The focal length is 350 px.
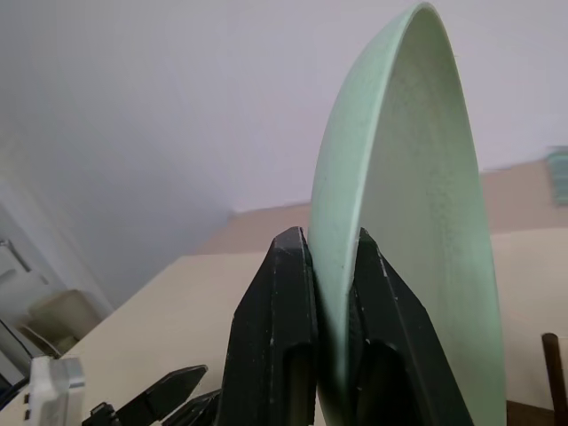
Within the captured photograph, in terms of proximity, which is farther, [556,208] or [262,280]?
[556,208]

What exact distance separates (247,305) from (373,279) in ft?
0.078

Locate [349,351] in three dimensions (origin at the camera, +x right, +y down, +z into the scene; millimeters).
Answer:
(12, 24, 61)

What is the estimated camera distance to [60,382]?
210mm

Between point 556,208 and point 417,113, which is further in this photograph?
point 556,208

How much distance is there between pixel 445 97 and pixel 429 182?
0.042 m

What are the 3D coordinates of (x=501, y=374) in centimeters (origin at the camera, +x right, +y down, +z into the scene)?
(11.7, 8.6, 18.2)

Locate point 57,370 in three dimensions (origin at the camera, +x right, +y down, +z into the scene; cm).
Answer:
(-13.8, 9.8, 21.5)

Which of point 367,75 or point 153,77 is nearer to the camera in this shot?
point 367,75

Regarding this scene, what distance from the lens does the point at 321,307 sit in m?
0.067

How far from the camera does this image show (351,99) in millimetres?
76

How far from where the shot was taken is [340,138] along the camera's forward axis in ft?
0.241

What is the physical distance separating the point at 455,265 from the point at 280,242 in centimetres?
14.8

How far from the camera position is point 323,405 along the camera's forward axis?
0.066 m

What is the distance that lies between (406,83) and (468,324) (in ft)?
0.414

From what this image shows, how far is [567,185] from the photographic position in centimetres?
43.1

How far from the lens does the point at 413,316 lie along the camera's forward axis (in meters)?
0.060

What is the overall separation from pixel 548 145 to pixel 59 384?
0.659 meters

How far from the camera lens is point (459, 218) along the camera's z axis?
7.41 inches

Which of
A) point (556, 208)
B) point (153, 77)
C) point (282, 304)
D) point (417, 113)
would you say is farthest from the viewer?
point (153, 77)

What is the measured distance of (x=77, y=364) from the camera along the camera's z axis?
22.6cm

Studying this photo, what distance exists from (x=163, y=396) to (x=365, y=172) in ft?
0.933

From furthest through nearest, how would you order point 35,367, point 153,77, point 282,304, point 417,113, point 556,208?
point 153,77 → point 556,208 → point 35,367 → point 417,113 → point 282,304
